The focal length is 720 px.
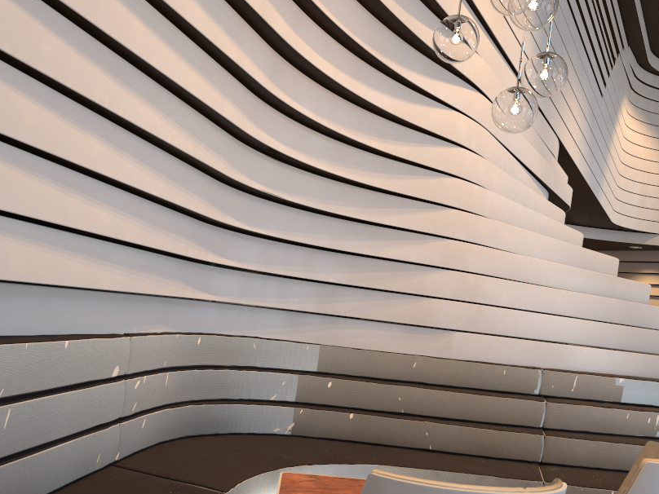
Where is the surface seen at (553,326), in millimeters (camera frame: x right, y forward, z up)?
(1470, 4733, -524)

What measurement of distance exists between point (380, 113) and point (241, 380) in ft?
5.26

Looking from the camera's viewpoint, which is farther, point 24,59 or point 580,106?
point 580,106

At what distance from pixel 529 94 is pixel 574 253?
2.85 m

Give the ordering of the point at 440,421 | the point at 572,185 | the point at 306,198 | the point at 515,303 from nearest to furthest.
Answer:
the point at 306,198 < the point at 440,421 < the point at 515,303 < the point at 572,185

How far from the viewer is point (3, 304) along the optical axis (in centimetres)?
214

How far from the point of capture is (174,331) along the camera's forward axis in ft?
11.3

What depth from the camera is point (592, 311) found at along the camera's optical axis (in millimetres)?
5001

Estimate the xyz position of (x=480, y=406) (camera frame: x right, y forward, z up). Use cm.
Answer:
(89, 418, -94)

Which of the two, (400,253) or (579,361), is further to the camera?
(579,361)

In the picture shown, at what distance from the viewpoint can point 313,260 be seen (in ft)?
13.1

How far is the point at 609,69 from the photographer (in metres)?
8.91

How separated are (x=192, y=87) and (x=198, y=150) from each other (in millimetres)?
297

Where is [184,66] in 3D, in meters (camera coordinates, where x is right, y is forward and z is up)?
(-0.49, 2.51, 0.61)

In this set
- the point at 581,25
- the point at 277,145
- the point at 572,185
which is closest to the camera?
the point at 277,145

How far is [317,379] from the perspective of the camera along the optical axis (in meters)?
4.05

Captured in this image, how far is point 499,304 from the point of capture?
14.8 feet

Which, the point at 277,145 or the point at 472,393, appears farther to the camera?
the point at 472,393

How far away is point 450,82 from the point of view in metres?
4.18

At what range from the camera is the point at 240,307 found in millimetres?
3876

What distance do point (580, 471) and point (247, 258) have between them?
2.24 meters

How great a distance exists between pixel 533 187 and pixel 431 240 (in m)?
1.88

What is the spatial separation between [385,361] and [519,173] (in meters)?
1.96
